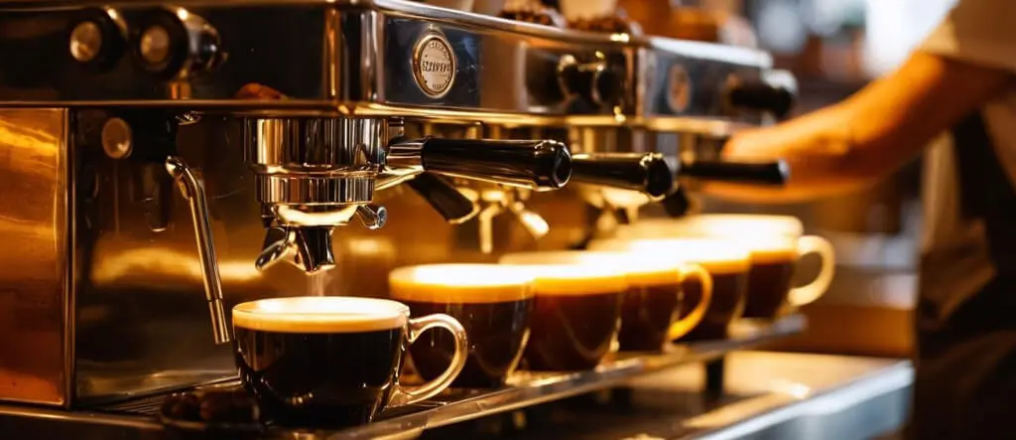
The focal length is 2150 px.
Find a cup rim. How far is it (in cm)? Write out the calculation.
Position in the image: (320, 314)
Opposite edges: (233, 314), (408, 314)
Size in the image = 408 - 233 = 175 px
Real size: about 8.8 cm
Depth = focal length * real size / size in the image = 2150 * 8.8 / 175 = 108.1 cm
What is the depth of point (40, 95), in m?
1.106
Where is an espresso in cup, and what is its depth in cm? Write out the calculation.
Position in the image: (332, 358)
Opposite edges: (237, 356), (464, 358)
Size in the image = sqrt((464 - 237)^2 + (358 - 356)^2) = 227 px
Real size: about 11.3 cm
Depth = focal length * real size / size in the image = 2150 * 11.3 / 227 = 107.0 cm
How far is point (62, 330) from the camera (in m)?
1.114
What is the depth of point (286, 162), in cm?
107.8
